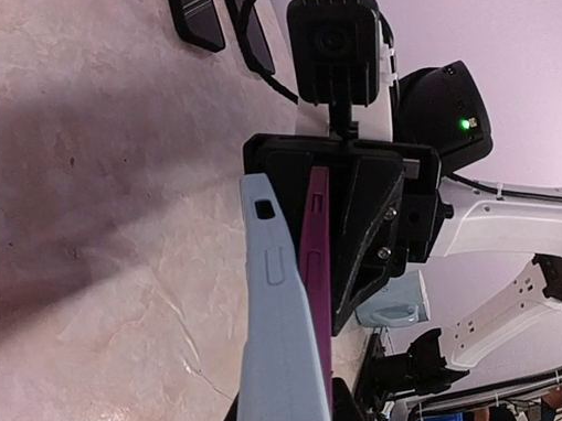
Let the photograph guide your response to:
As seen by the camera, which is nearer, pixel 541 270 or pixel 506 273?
pixel 541 270

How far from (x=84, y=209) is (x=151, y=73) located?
0.134 meters

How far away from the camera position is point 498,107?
24.75 inches

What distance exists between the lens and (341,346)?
0.500 m

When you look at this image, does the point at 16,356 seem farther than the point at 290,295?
Yes

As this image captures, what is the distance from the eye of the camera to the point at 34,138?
0.545 feet

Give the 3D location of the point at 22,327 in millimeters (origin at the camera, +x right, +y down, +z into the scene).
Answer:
(-111, 51, 137)

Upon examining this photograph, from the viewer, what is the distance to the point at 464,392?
74.4 cm

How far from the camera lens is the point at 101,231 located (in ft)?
0.643

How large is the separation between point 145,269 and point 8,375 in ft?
0.352

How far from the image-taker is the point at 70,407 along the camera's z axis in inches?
5.67

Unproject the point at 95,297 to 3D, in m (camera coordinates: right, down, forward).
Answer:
(-0.094, 0.044, 0.180)

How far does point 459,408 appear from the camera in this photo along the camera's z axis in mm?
735

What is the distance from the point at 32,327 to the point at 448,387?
0.570 metres

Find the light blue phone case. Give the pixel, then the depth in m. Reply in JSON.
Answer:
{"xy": [279, 355], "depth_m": 0.063}

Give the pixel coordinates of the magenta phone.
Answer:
(318, 267)

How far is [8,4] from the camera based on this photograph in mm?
156

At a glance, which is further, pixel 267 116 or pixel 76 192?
pixel 267 116

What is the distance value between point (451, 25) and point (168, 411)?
740mm
